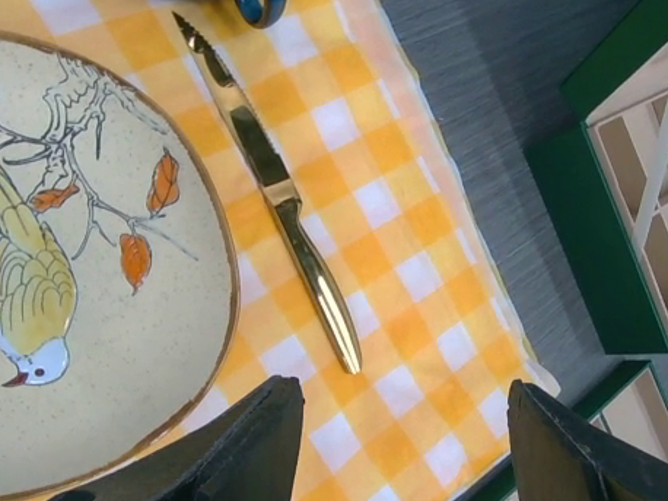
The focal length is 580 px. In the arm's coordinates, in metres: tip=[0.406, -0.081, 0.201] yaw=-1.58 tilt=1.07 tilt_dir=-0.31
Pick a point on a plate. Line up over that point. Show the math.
Plate: pixel (95, 287)
Going straight down, the gripper lands at: (249, 387)
Error right in the image ≈ -0.074 m
Error up in the image ≈ 0.047 m
Image right, in the arm's axes = (cos(yaw), sin(yaw)) = (cos(-1.58), sin(-1.58)) = (-0.009, -1.000)
Image up, in the arm's axes = (-sin(yaw), cos(yaw)) = (1.000, -0.009)
Move = error right * image right + error up * image up = -0.074 * (-0.009, -1.000) + 0.047 * (1.000, -0.009) = (0.048, 0.074) m
New position = tip + move = (0.406, -0.081) + (0.048, 0.074) = (0.454, -0.007) m
Distance to move = sqrt(0.048^2 + 0.074^2) = 0.088 m
Already lined up (within 0.02 m)? 0.088 >= 0.02, so no
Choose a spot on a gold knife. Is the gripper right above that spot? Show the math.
Gold knife: pixel (273, 177)
Going straight down, the gripper lands at: (249, 387)
Error right in the image ≈ 0.009 m
Error up in the image ≈ 0.117 m
Image right, in the arm's axes = (cos(yaw), sin(yaw)) = (cos(-1.58), sin(-1.58)) = (-0.009, -1.000)
Image up, in the arm's axes = (-sin(yaw), cos(yaw)) = (1.000, -0.009)
Move = error right * image right + error up * image up = 0.009 * (-0.009, -1.000) + 0.117 * (1.000, -0.009) = (0.117, -0.010) m
New position = tip + move = (0.406, -0.081) + (0.117, -0.010) = (0.523, -0.091) m
Distance to move = sqrt(0.117^2 + (-0.010)^2) = 0.117 m
Lined up (within 0.02 m)? 0.117 >= 0.02, so no
